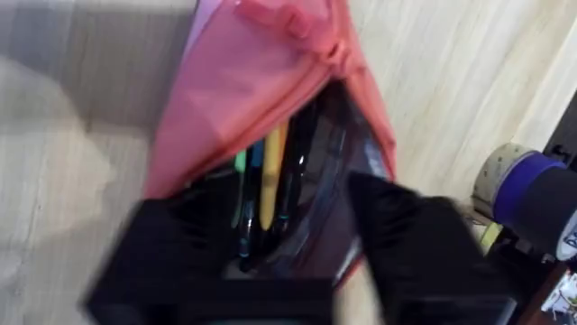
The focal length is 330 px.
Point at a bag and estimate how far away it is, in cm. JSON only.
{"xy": [273, 60], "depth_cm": 17.4}
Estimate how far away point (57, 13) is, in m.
0.170
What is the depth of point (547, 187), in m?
0.349
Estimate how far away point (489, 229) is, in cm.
40.4
